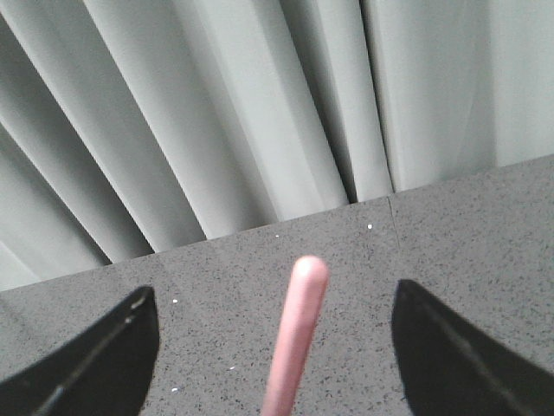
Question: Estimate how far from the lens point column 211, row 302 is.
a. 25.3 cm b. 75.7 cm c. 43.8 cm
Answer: c. 43.8 cm

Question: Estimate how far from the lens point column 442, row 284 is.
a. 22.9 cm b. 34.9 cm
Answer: b. 34.9 cm

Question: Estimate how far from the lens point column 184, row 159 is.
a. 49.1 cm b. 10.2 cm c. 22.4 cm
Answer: a. 49.1 cm

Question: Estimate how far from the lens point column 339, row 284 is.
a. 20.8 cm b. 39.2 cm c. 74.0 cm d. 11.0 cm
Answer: b. 39.2 cm

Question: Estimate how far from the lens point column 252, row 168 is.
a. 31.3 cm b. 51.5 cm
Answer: b. 51.5 cm

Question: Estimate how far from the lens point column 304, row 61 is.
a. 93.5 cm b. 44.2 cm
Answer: b. 44.2 cm

